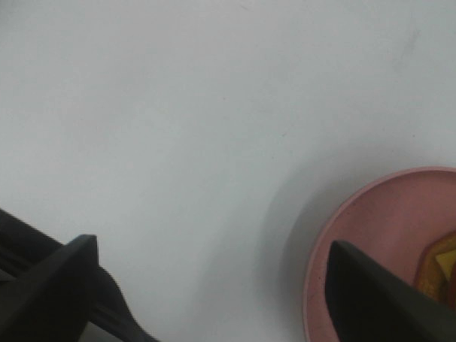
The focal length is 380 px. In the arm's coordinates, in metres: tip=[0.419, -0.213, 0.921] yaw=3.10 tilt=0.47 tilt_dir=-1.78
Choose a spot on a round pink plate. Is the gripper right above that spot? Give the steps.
Round pink plate: pixel (405, 210)
Spot straight below the gripper: (192, 228)
Gap right in the picture ≈ 0.169 m
Gap up in the picture ≈ 0.016 m
Picture right, in the arm's axes = (cos(yaw), sin(yaw)) = (cos(3.10), sin(3.10)) = (-0.999, 0.042)
Picture up, in the arm's axes = (-sin(yaw), cos(yaw)) = (-0.042, -0.999)
Move = gap right × picture right + gap up × picture up = 0.169 × (-0.999, 0.042) + 0.016 × (-0.042, -0.999) = (-0.170, -0.009) m
New position = tip + move = (0.419, -0.213) + (-0.170, -0.009) = (0.249, -0.222) m
Distance to move = √((-0.170)² + (-0.009)²) = 0.170 m
Lined up (within 0.02 m)? 0.170 ≥ 0.02, so no
